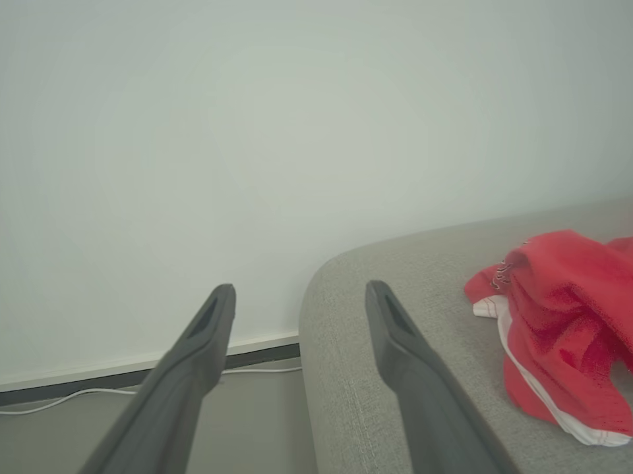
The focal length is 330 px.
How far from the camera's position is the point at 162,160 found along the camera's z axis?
0.487 m

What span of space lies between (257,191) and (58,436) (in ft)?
2.093

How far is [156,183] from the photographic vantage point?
19.71 inches

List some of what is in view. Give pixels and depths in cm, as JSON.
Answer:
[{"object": "seat", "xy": [349, 395], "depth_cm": 26.4}, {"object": "garment", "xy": [599, 309], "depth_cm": 17.4}]

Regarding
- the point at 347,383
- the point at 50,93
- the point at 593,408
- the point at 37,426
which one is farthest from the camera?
the point at 37,426

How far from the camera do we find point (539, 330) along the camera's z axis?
20.9 cm

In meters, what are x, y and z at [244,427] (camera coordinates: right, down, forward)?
(-0.137, 0.360, 0.580)

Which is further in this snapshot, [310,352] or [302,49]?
[302,49]

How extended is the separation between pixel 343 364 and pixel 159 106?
1.373 feet

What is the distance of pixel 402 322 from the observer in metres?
0.093

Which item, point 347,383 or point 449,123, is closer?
point 347,383

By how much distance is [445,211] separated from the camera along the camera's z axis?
61.4 cm

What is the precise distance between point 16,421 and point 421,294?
0.873 m

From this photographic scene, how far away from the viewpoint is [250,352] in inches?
27.40

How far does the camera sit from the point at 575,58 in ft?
1.689

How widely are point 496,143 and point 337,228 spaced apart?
0.293 metres

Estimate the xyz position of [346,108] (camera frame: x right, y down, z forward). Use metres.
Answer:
(0.042, -0.189, 0.499)

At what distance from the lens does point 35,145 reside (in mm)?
445
